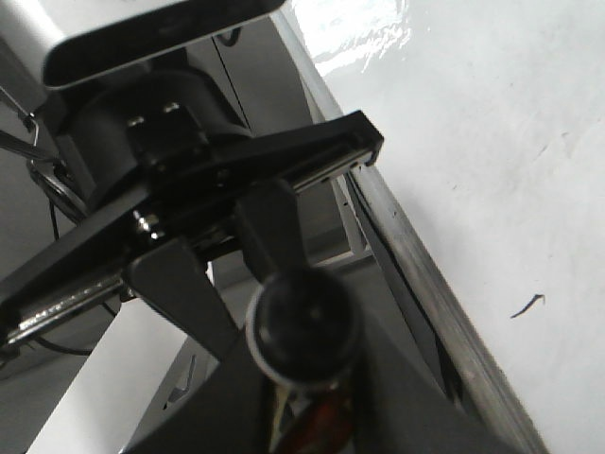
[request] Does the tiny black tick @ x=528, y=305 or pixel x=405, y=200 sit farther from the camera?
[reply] pixel x=405, y=200
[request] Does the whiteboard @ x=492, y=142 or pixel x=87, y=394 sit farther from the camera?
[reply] pixel x=87, y=394
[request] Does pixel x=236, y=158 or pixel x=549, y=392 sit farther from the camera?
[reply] pixel x=549, y=392
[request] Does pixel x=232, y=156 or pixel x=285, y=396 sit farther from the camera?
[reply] pixel x=232, y=156
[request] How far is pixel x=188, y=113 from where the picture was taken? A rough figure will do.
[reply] around 6 inches
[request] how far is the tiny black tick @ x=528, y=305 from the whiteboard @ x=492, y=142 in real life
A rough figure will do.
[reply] around 4 inches
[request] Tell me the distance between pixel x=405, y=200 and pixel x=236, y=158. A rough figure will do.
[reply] around 7 inches
